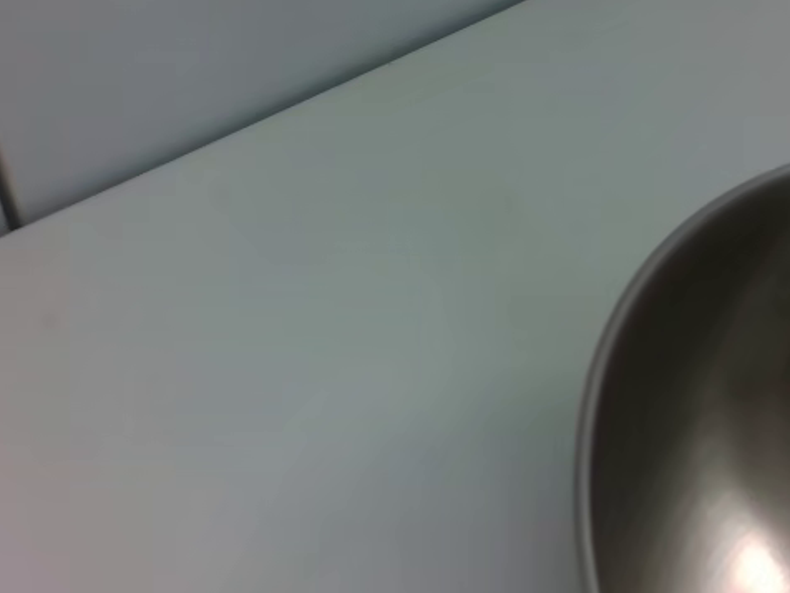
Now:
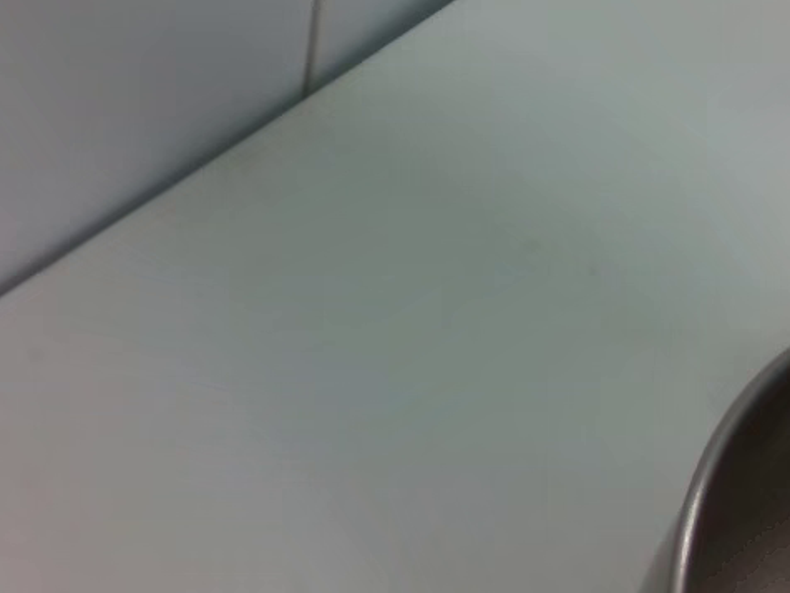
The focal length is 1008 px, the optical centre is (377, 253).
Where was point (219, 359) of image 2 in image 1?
[715, 64]
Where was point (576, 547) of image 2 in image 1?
out of view
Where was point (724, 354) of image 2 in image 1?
out of view
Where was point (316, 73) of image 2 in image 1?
out of view
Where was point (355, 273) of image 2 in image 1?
out of view
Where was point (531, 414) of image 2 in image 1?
out of view
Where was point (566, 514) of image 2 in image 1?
out of view
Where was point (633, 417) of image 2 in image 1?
out of view
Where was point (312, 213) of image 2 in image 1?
out of view
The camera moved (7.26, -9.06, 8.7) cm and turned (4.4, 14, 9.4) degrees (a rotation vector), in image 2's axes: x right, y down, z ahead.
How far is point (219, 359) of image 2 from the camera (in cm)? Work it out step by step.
Same point in image 1: (715, 64)
Lens distortion: small
Without the rotation = (715, 64) rotated by (-4.4, -14, -9.4) degrees = (429, 120)
Shift in y = 120 - 359 = -239 px
Pixels from centre = 120 - 253 = -133 px
Depth = (focal length * move down - pixels from centre * move ahead) / shift = (1008 * (-9.06) - (-133) * 8.7) / (-239) = (-9132.48 - (-1157.1)) / (-239) = -7975.38 / (-239) = 33.4 cm
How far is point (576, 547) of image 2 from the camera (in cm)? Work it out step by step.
Same point in image 1: out of view, so can't triangulate
Depth by eye ≈ 30.3 cm
